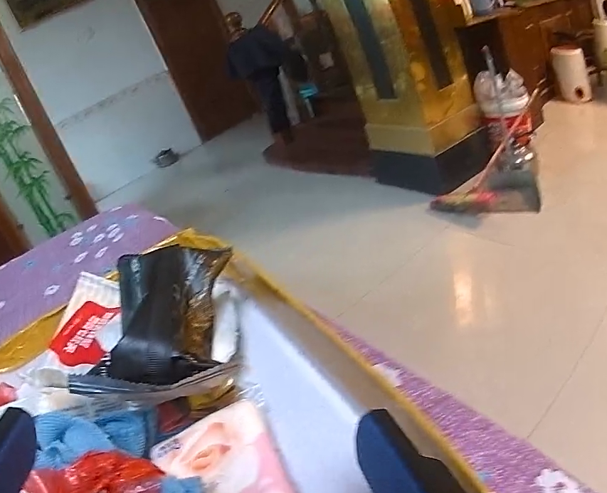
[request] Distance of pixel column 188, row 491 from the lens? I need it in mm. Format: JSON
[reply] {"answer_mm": 132}
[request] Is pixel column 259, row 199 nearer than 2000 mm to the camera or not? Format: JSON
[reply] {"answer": false}
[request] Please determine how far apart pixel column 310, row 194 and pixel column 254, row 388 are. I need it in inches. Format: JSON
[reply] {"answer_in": 94.3}
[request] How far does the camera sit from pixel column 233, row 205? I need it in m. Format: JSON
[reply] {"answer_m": 2.852}
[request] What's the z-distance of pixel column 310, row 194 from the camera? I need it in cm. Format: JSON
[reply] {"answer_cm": 258.6}
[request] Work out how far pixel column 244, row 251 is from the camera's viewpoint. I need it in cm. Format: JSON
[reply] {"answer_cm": 220.4}
